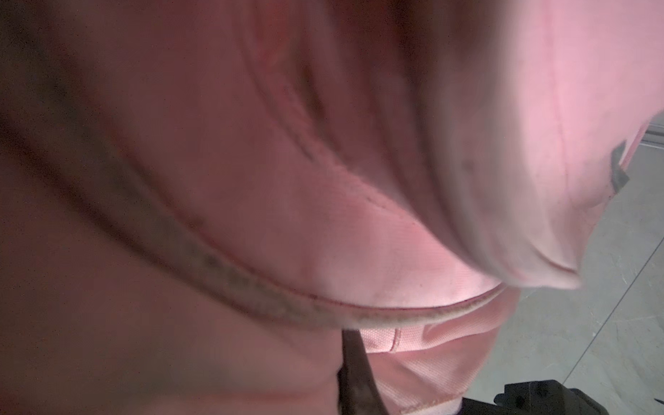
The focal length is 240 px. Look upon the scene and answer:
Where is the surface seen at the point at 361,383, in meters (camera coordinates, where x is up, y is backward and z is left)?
(-0.044, -0.066, -0.008)

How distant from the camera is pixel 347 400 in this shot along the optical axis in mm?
63

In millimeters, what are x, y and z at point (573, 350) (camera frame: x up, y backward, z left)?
(-312, -571, -566)

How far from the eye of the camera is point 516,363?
624mm

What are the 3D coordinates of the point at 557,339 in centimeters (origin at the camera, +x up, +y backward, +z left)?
(-29.9, -59.0, -54.7)

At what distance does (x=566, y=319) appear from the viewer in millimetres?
591

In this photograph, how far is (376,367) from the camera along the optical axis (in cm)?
12.4

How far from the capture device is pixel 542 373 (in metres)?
0.591

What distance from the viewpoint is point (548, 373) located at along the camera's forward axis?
0.586m

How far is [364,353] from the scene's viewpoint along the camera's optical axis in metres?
0.076

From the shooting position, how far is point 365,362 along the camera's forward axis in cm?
7.2

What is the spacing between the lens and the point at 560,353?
58.1 cm
